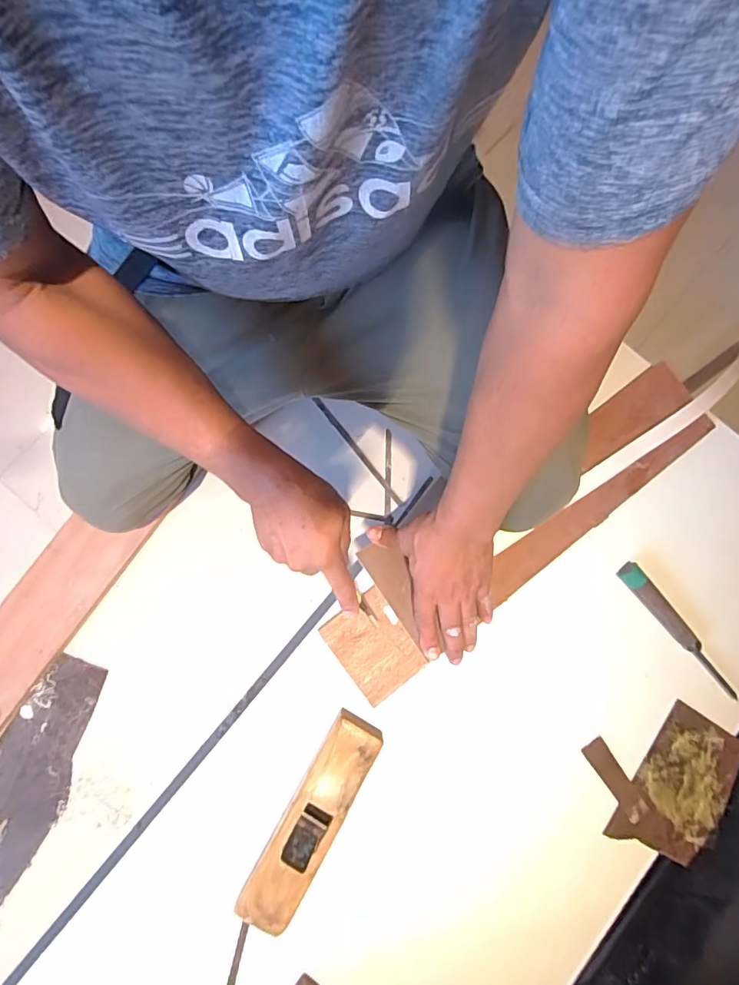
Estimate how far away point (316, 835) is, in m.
0.511
